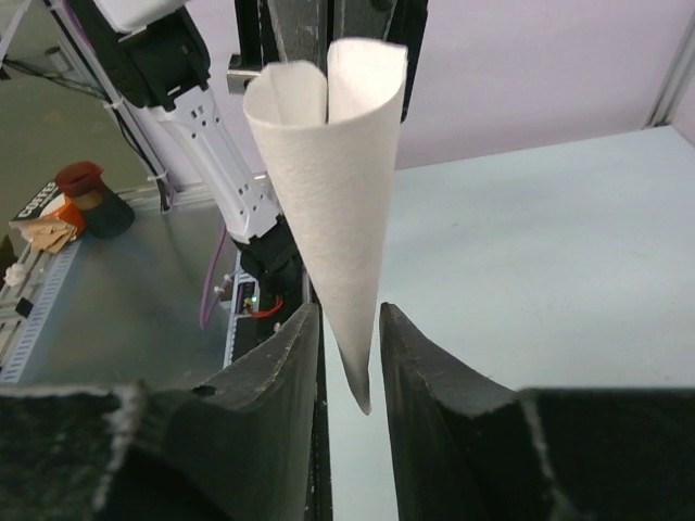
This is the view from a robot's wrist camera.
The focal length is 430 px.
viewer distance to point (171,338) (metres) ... 0.668
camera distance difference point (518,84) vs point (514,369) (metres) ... 0.244
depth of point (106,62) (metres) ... 0.415
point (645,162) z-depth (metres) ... 0.772
